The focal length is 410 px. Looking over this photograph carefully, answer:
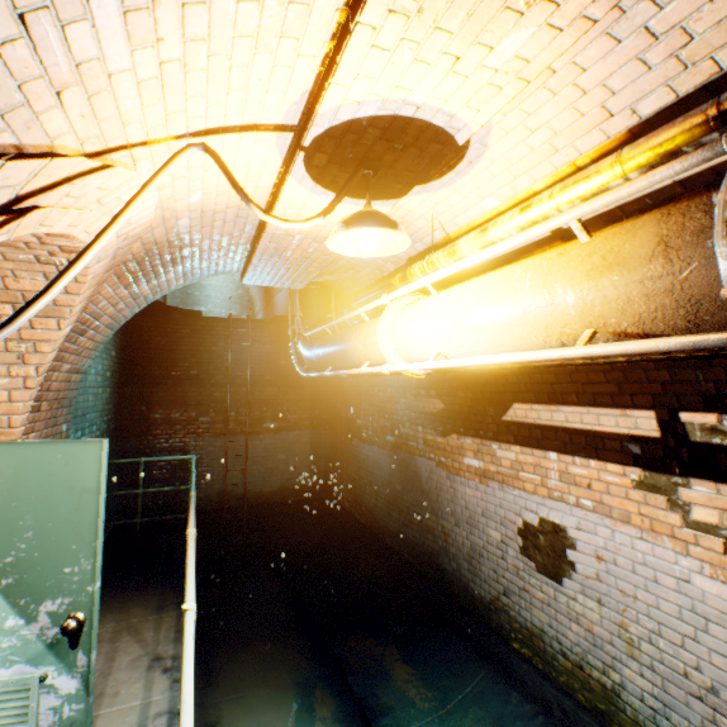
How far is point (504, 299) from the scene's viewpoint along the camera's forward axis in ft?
5.90

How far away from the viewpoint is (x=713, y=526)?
2.72 m

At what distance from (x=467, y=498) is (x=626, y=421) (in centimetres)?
240

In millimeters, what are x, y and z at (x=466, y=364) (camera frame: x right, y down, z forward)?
(503, -1, 1997)

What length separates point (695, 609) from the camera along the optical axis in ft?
9.31

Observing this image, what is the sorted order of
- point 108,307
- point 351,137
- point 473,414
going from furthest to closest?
point 473,414 > point 108,307 > point 351,137

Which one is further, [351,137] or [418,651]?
[418,651]

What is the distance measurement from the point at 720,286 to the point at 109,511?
8.92 metres

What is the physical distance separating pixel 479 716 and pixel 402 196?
15.7ft

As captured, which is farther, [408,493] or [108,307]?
[408,493]

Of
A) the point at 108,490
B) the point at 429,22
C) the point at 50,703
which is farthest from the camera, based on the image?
the point at 108,490

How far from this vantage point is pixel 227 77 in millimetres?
1667

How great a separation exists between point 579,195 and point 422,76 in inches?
34.6

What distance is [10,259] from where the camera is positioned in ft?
7.29

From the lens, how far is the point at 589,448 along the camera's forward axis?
350cm

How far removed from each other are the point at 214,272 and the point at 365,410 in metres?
4.38

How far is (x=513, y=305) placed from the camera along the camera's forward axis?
1753 mm

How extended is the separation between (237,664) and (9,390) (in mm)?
4362

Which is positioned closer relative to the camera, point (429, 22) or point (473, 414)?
point (429, 22)

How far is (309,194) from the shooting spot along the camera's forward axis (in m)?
2.73

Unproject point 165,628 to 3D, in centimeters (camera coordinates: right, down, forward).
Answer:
(-200, 267, 415)

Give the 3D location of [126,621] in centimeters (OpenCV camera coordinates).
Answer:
(-247, 267, 427)

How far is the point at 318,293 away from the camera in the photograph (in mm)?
5613
